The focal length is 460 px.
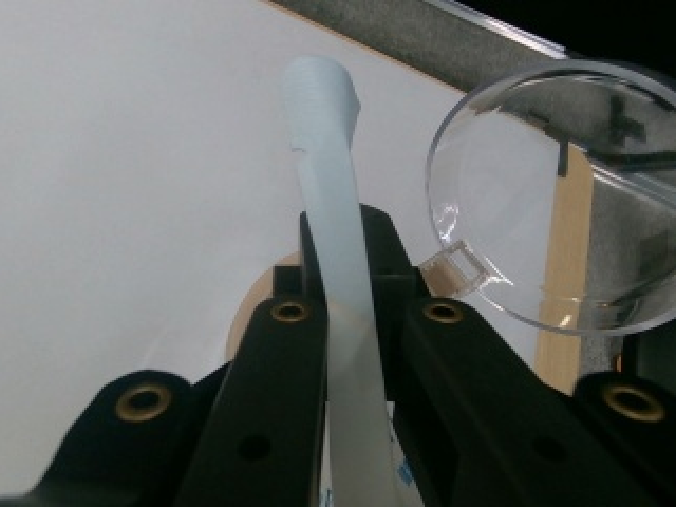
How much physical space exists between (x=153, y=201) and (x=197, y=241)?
0.112 feet

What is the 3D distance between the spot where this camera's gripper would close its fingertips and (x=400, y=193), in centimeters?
20.0

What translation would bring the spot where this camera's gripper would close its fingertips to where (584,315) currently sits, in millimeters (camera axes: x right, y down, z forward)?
(76, 23, 34)

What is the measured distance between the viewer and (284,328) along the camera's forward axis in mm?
77

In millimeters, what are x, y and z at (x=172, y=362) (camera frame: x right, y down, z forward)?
(-83, 54, 224)

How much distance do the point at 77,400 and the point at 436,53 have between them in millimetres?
1235

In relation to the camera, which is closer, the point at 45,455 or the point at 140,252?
the point at 45,455

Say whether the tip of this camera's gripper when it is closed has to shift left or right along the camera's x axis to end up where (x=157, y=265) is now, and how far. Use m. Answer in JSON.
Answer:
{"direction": "left", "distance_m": 0.095}

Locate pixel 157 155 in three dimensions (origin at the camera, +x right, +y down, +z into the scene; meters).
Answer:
(-0.106, -0.057, 0.261)

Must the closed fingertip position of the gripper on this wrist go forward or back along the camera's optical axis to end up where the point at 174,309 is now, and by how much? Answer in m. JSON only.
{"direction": "forward", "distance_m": 0.126}

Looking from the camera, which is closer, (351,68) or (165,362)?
(165,362)

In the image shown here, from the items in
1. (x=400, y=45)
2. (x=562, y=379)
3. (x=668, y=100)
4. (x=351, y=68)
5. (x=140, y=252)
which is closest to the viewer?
(x=668, y=100)

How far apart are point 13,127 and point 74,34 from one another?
7.5 centimetres

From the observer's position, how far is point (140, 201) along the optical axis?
24.8 centimetres

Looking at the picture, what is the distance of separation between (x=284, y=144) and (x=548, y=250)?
0.194m

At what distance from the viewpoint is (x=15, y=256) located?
0.721ft

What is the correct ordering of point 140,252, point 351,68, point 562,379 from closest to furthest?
point 140,252 < point 562,379 < point 351,68

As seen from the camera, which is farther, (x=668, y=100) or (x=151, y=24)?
(x=151, y=24)

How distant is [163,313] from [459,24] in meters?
1.313

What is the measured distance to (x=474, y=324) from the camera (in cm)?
7.9

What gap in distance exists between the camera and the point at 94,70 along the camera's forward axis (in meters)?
0.269

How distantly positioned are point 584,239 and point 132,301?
310 mm

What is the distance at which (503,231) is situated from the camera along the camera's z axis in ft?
1.034

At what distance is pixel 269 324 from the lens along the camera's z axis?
0.078 meters

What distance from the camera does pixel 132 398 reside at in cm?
6.1

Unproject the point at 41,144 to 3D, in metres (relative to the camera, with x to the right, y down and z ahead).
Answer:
(-0.165, -0.060, 0.244)

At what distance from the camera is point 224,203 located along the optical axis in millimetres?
263
